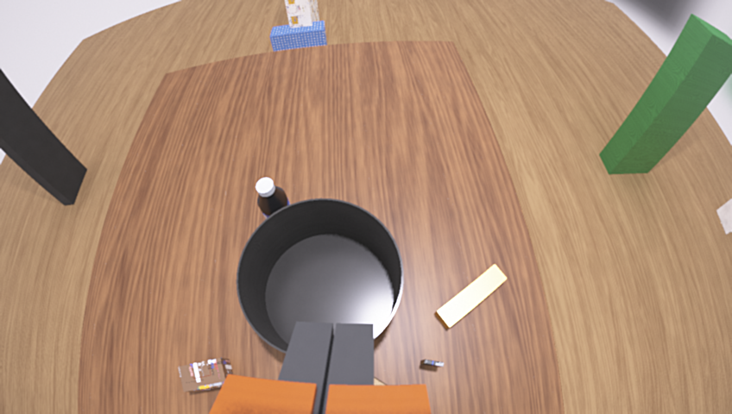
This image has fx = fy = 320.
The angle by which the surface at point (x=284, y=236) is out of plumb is 2 degrees.
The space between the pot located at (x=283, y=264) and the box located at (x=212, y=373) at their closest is 104 millimetres.
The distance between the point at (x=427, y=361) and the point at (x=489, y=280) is 192 millimetres.
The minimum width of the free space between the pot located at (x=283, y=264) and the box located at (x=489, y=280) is 73 millimetres.
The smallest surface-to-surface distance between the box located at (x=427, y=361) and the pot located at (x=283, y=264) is 82 millimetres.
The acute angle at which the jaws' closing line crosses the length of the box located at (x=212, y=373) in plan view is 20 degrees.
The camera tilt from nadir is 29 degrees.
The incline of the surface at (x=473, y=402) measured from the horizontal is 0 degrees.
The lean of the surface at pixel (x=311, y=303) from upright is 90 degrees.
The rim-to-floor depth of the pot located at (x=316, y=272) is 125 millimetres.
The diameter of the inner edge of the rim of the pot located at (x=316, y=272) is 250 millimetres.
